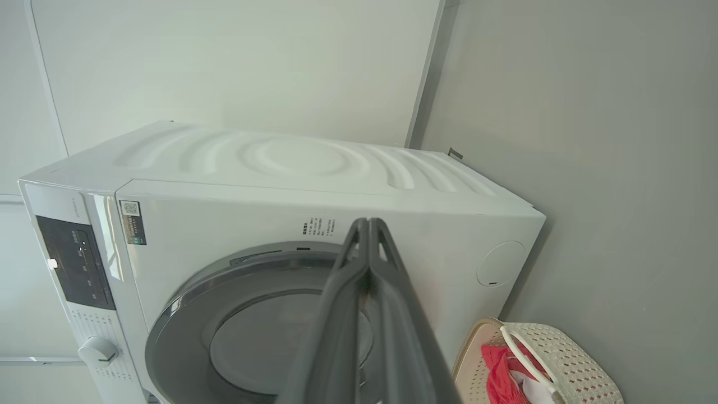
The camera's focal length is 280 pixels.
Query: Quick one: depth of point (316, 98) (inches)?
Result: 29.2 in
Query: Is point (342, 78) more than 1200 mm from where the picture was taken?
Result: no
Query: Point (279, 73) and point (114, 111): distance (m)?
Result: 0.418 m
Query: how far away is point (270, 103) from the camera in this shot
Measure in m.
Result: 0.726 m
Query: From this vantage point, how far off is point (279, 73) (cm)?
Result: 70.1 cm
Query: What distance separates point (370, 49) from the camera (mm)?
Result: 731 mm
